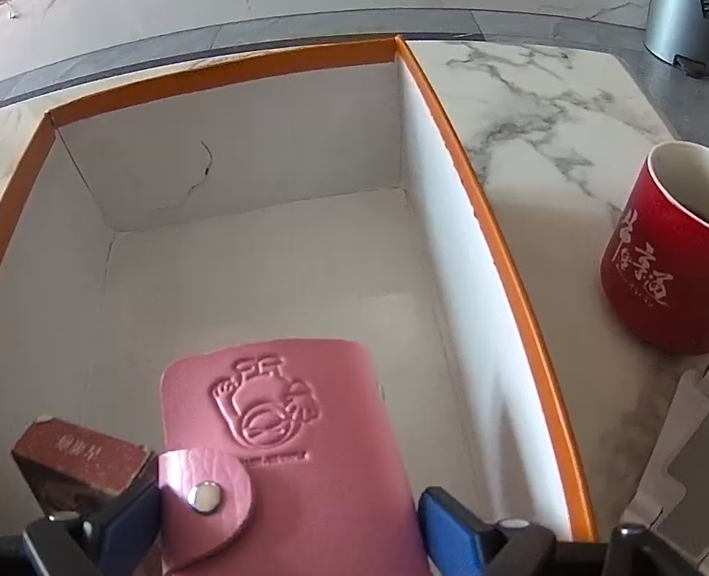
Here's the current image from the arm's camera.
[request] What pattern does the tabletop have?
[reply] The tabletop has a white marble pattern with grey veins.
[request] What depth would a depth sensor at the camera report for the pink leather wallet at pixel x=293, y=457? Roughly is fine.
[reply] 13 cm
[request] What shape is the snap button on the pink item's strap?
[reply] The snap button is round.
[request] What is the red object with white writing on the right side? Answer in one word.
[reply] Mug
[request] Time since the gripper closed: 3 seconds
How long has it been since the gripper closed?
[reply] It has been 3 seconds since the gripper closed.
